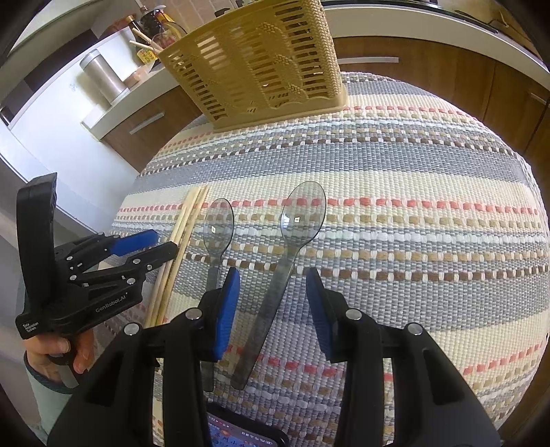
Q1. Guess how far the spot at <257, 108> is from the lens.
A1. 224 mm

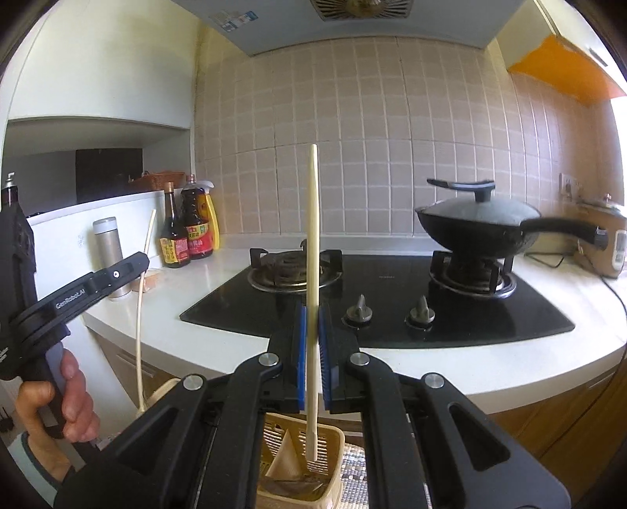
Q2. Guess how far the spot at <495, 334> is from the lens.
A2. 271 mm

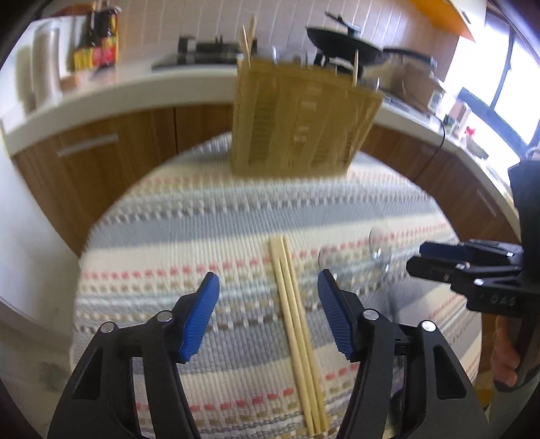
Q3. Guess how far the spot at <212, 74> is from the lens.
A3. 239 mm

